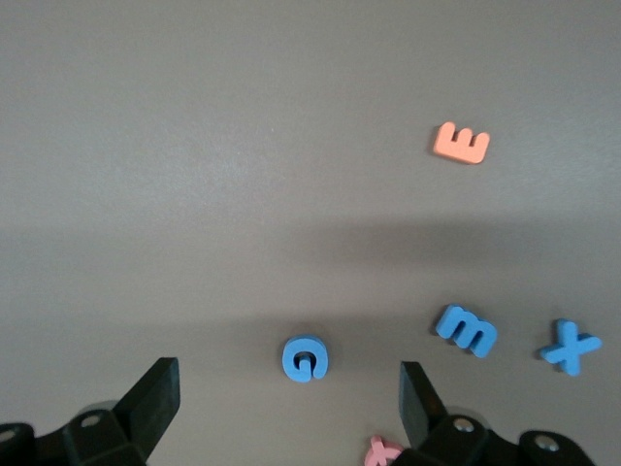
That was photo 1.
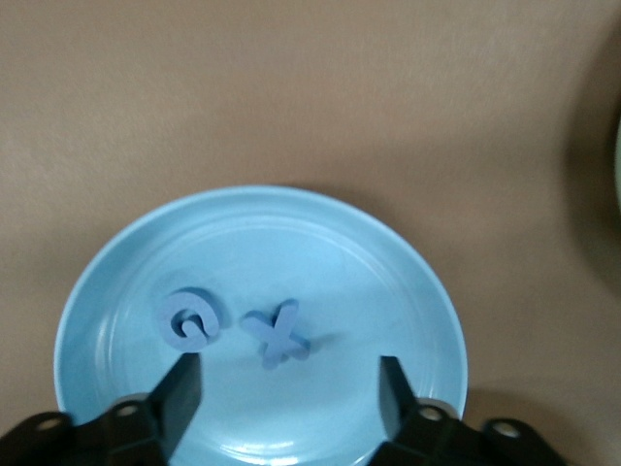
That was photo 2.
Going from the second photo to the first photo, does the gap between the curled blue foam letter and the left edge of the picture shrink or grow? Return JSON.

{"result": "grow"}

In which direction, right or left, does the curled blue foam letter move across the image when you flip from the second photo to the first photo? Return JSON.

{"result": "right"}

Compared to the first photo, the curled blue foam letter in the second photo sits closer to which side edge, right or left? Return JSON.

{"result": "left"}

